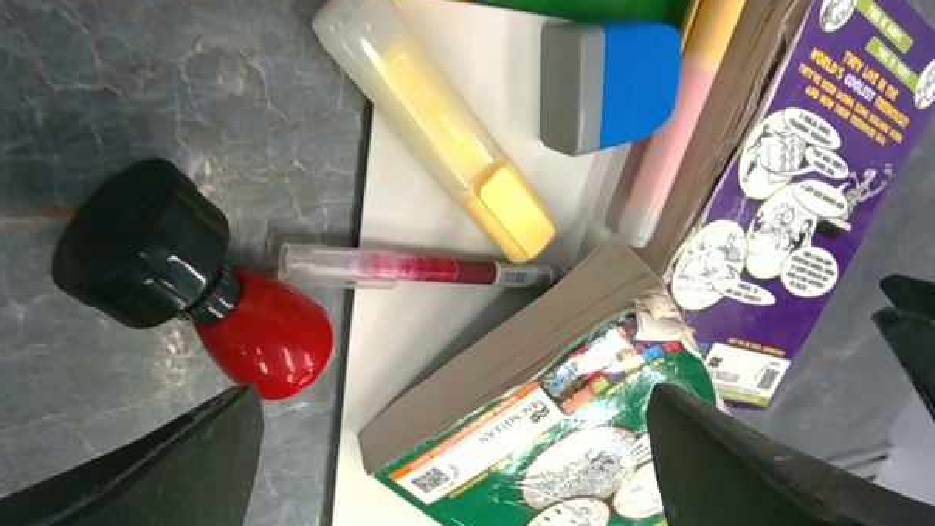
Query: Compared with the left side of the image, does the right side show less or more of the purple book?
Result: more
Query: Could the gripper sweep through the whole left half of the photo and hit the purple book?
Result: no
